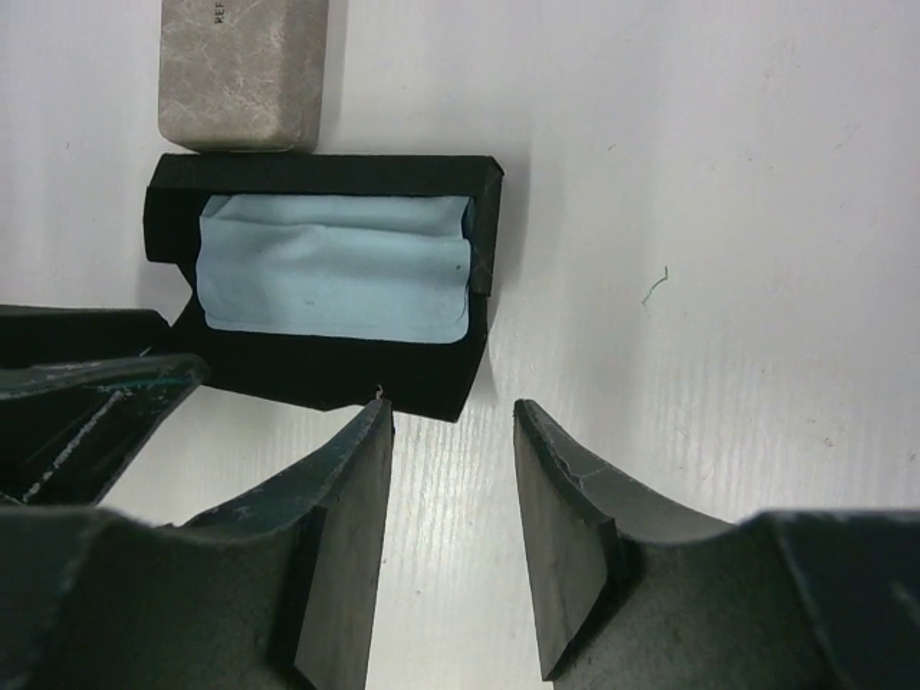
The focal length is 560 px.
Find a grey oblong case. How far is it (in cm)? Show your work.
Pixel: (242, 72)
Opposite edges: (160, 76), (324, 76)
Size in the image = 324 - 160 = 164 px
Real size ≈ 7.2 cm
Depth = focal length × real size / size in the image = 560 × 7.2 / 164 = 24.6 cm
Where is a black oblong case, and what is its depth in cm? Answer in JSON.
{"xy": [360, 367], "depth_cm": 24.2}
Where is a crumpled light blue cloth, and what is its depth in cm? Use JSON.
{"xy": [334, 269], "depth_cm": 25.8}
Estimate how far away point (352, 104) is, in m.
0.26
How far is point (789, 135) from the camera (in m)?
0.20
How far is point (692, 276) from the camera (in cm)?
21.5
